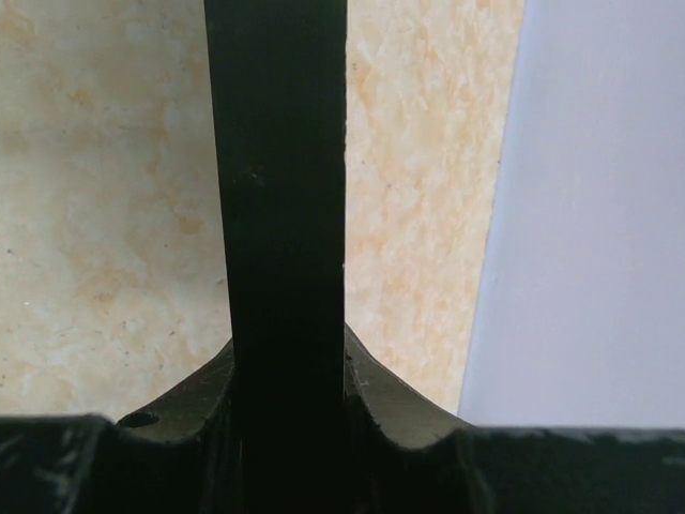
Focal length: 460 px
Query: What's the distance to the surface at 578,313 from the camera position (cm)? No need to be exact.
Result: Around 60 cm.
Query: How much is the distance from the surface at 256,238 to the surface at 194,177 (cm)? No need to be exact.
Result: About 27 cm, straight-line.
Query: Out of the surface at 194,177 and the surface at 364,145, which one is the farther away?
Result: The farther one is the surface at 364,145.
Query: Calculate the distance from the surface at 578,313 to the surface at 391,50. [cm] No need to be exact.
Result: Looks like 40 cm.
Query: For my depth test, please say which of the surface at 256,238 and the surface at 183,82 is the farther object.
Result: That would be the surface at 183,82.
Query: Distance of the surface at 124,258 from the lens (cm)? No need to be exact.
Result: It's 32 cm away.
